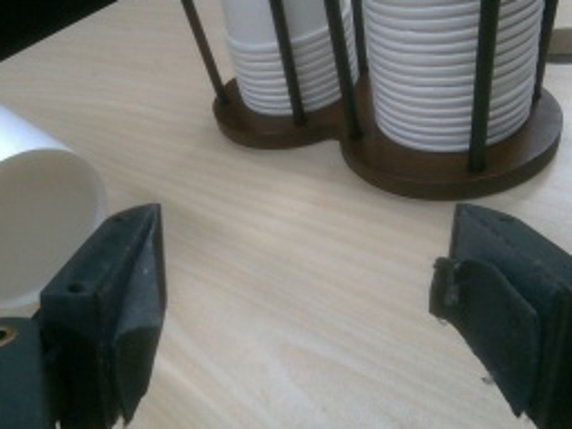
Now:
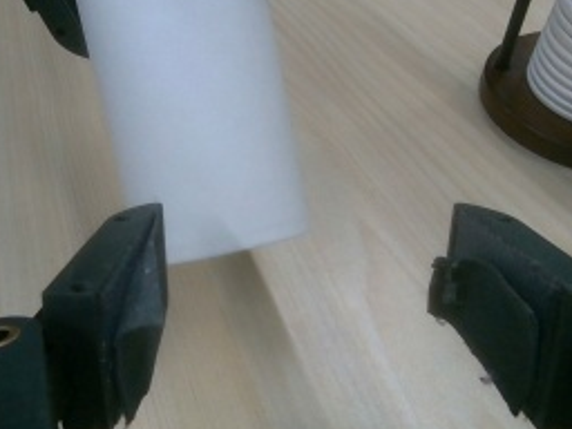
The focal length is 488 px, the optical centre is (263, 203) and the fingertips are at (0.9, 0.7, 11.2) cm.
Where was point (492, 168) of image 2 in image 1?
[245, 174]
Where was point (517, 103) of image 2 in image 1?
[245, 122]
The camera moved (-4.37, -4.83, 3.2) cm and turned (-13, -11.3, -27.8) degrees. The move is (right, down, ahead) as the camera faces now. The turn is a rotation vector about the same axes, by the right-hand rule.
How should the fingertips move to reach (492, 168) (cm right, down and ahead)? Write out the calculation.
In image 1: (245, 174)
Lens distortion: small
With the camera's turn undone = (245, 174) rotated by (13, 11.3, 27.8) degrees = (384, 81)
Parallax in x = 384 - 492 = -108 px
Pixels from centre = 384 - 263 = 121 px
Depth = (focal length * move right - pixels from centre * move ahead) / parallax = (488 * (-4.37) - 121 * 3.2) / (-108) = (-2132.56 - 387.2) / (-108) = -2519.76 / (-108) = 23.3 cm
Right of the camera = (x - centre x) * depth / focal length = (492 - 263) * 23.3 / 488 = 10.9 cm
Down from the camera = (y - centre y) * depth / focal length = (168 - 203) * 23.3 / 488 = -1.7 cm
Offset = (right, down, depth) - fingertips = (10.9, -1.7, 23.3) - (0.9, 0.7, 11.2) = (10.0, -2.4, 12.1) cm
Between the fingers? no
